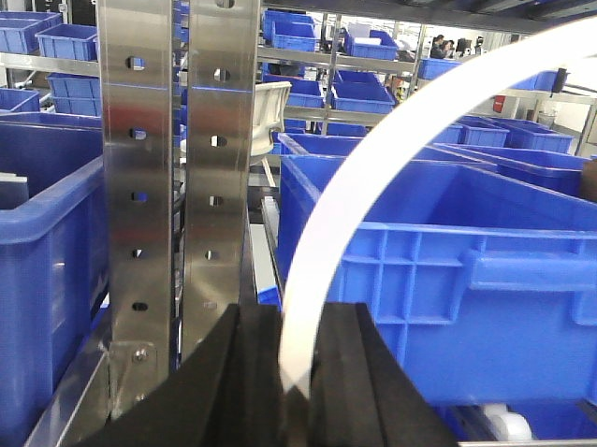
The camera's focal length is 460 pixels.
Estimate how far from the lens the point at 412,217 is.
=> ~77.6 cm
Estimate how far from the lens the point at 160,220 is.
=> ~33.8 cm
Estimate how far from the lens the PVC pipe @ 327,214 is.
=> ~9.9 cm
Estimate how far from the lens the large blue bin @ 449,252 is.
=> ~35.0 cm
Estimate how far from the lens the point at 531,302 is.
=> ~37.3 cm
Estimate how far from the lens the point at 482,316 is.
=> ~37.1 cm
